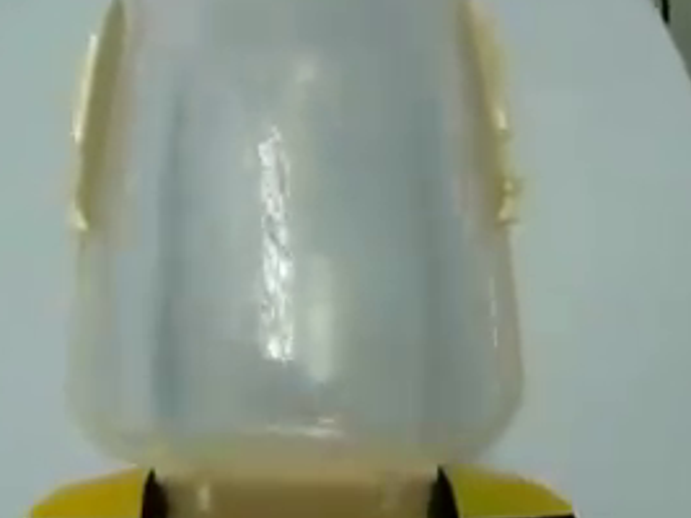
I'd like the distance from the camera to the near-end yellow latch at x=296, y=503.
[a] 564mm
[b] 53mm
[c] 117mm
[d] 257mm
c
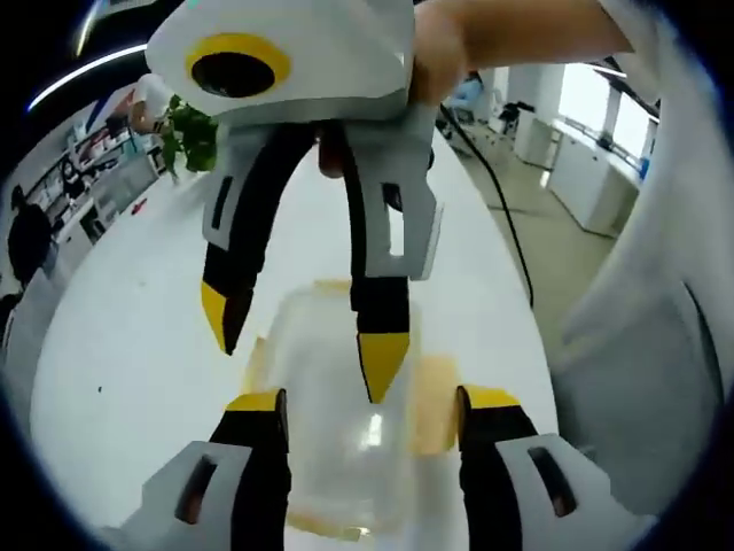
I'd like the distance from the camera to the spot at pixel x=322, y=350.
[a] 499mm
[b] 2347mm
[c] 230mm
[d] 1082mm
c
